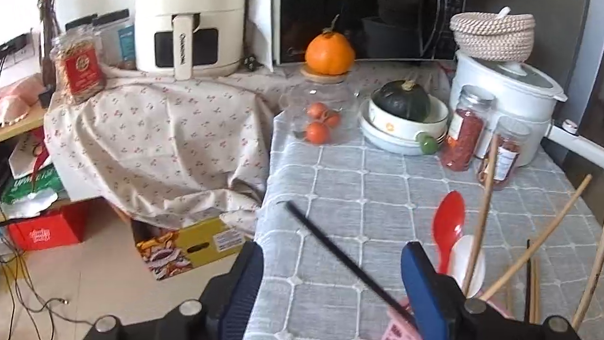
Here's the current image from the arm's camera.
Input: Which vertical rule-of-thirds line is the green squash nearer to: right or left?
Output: Right.
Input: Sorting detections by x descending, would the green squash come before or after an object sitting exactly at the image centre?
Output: Before.
